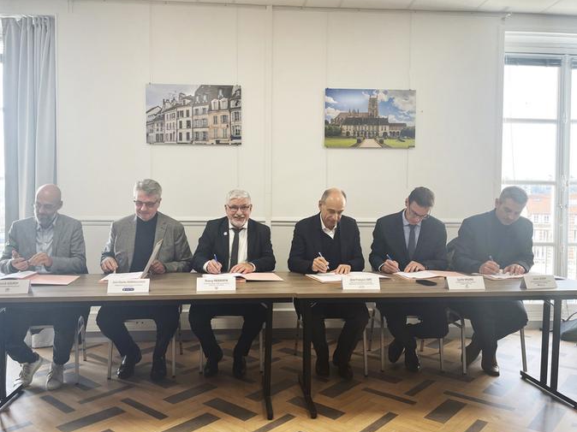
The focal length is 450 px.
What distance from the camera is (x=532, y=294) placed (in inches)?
108

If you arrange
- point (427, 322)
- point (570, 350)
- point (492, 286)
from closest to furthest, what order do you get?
point (492, 286)
point (427, 322)
point (570, 350)

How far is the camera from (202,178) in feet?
14.2

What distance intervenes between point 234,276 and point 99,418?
3.68ft

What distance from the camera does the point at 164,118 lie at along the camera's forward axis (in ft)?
14.0

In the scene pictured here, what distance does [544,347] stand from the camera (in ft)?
10.3

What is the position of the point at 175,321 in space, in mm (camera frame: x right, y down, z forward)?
(-835, 780, 3310)

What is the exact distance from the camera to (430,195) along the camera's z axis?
11.4 feet

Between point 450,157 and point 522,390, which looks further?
point 450,157

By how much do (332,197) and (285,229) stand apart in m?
1.08

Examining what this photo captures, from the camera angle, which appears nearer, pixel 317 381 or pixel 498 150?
pixel 317 381

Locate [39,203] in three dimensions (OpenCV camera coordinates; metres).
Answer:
(-1.85, -0.10, 3.30)

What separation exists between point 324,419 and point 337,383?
569mm

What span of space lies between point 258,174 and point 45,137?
2005 mm

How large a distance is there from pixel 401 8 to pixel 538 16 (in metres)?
1.44

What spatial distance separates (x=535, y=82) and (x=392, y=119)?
1823 millimetres

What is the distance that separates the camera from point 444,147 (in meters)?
4.58

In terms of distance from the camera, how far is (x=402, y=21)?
177 inches

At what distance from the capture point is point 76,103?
13.8 ft

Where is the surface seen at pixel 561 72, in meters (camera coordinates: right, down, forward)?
(2.99, -1.58, 5.02)

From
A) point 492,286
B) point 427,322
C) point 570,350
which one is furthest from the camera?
point 570,350

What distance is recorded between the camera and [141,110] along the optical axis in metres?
4.25
